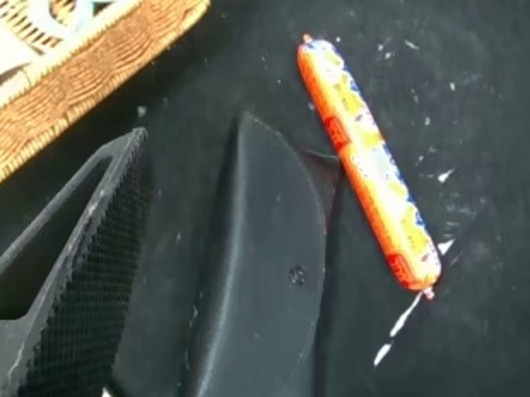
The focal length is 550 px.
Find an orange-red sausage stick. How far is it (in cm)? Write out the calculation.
Pixel: (351, 127)
Opposite edges: (349, 175), (390, 155)
Size in the image = sqrt((390 - 349)^2 + (175 - 155)^2) = 46 px
Actual size ≈ 2.7 cm
Depth = focal length * actual size / size in the image = 550 * 2.7 / 46 = 32.3 cm
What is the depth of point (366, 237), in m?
0.330
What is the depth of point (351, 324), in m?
0.310
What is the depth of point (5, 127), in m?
0.275
